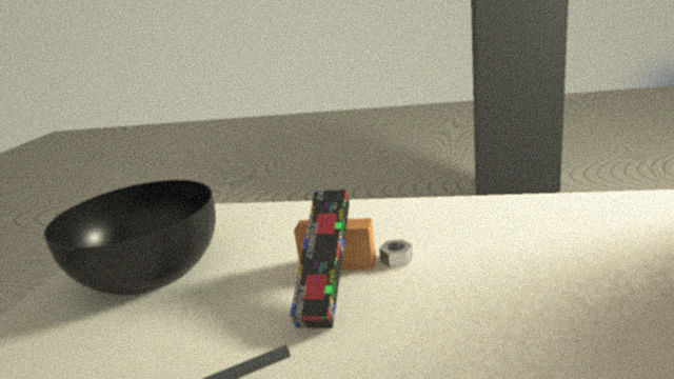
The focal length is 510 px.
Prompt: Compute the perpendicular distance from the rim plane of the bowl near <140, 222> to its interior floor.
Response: 9.3 centimeters

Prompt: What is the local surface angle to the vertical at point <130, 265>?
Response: 10 deg

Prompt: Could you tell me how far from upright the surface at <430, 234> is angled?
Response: 90 deg

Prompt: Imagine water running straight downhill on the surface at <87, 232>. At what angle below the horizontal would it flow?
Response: 73 deg

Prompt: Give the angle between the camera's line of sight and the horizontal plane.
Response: 22 deg

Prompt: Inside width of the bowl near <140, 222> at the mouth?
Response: 21.8 centimeters

